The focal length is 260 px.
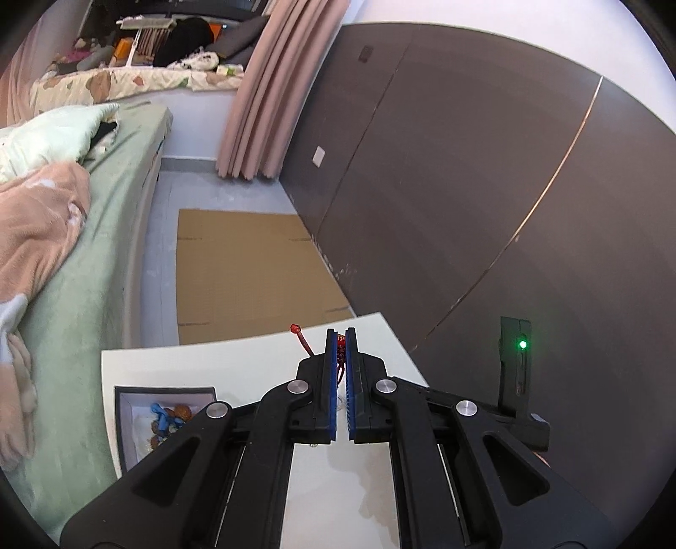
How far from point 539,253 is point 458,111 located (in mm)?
496

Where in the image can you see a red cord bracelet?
(340, 347)

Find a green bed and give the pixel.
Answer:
(84, 274)

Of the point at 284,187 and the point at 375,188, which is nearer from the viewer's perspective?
the point at 375,188

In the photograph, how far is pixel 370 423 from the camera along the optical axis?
66mm

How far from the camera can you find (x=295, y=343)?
35.4 cm

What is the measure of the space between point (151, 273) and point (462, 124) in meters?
1.204

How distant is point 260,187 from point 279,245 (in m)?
0.610

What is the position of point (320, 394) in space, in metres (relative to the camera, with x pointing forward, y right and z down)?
(0.079, -0.006, 0.041)

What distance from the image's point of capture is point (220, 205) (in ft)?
4.221

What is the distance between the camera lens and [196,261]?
0.952 metres

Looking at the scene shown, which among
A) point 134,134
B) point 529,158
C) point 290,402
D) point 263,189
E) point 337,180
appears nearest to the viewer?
point 290,402

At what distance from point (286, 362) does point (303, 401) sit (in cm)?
27.1

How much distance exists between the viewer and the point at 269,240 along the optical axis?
1235mm

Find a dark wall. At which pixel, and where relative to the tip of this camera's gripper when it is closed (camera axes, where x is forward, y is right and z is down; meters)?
(464, 190), offset (0.540, 0.371, -0.270)

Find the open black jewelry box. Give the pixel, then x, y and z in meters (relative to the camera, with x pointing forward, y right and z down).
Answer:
(162,415), at (0.183, -0.172, 0.143)

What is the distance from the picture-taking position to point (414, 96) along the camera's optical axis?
0.772 meters

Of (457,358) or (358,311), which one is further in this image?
(358,311)

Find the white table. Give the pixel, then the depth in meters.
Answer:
(253, 359), 0.310 meters

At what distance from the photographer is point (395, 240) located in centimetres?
90.5

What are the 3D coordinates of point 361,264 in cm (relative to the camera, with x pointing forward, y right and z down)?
(106.0, 9.7, -2.4)

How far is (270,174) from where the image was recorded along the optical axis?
1.605 meters
